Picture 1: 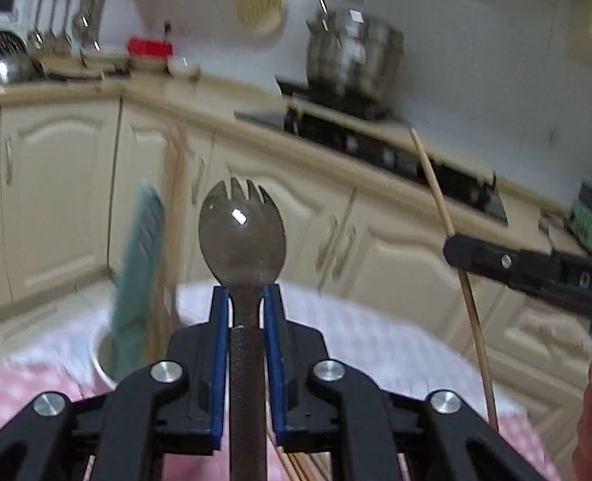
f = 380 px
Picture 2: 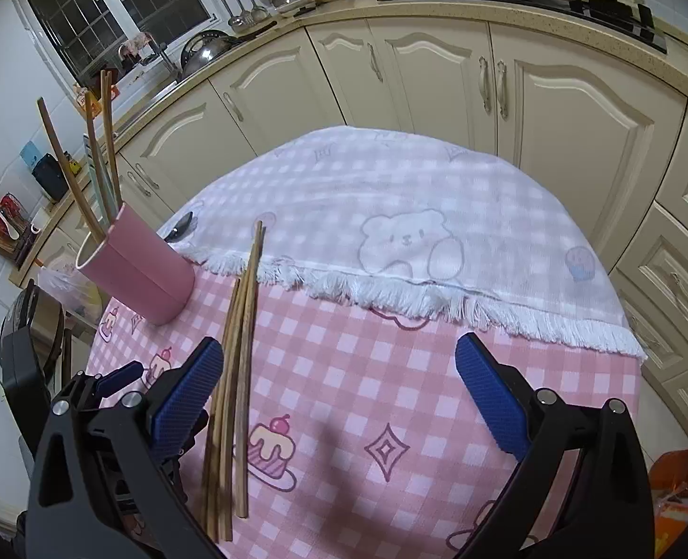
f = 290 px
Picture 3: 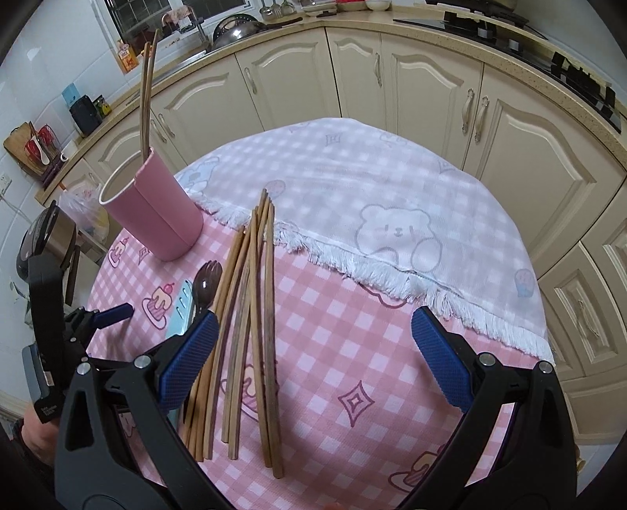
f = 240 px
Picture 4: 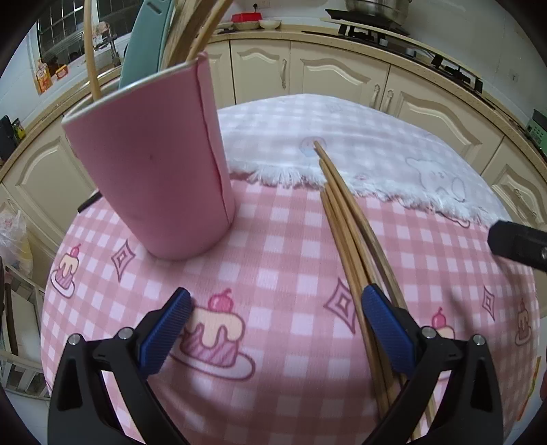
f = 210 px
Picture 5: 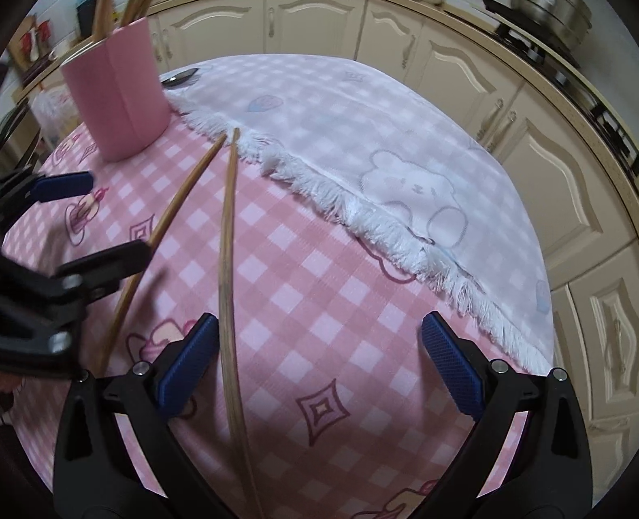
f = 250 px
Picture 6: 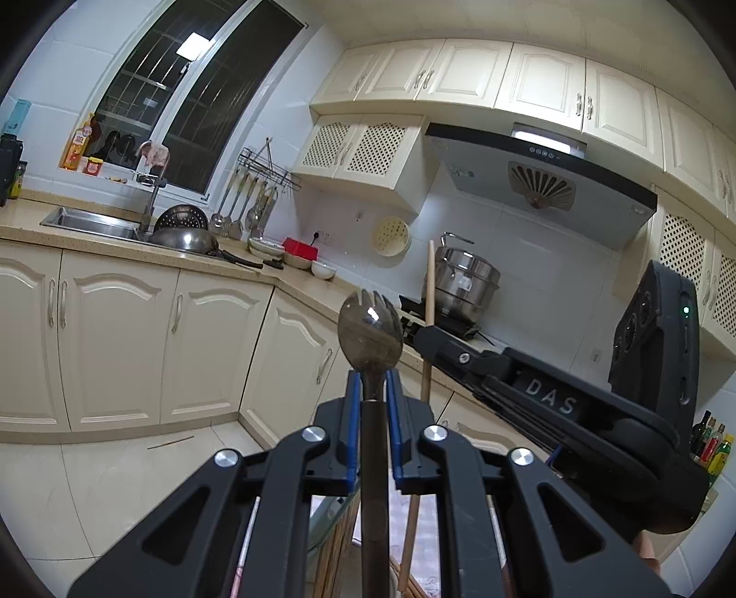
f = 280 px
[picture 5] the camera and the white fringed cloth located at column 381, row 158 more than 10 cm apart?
Yes
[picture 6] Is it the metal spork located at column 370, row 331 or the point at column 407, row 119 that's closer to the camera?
It looks like the metal spork located at column 370, row 331 is nearer.
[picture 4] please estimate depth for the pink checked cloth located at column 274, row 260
Around 13.1 cm.
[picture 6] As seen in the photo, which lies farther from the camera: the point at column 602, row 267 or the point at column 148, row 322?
Probably the point at column 602, row 267.
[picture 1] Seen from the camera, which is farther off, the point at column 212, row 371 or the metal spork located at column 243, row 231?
That would be the metal spork located at column 243, row 231.
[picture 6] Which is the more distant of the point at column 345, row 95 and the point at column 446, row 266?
Farther: the point at column 345, row 95
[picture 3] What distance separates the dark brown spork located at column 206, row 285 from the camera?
21.8 cm.
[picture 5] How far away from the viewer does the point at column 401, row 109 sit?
19.6 cm or so.
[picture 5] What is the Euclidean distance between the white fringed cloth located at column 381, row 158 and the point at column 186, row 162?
Straight line: 14.2 cm.
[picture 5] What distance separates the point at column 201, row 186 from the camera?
I'd estimate 14.6 cm.
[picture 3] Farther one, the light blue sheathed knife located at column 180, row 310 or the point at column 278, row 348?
The farther one is the light blue sheathed knife located at column 180, row 310.
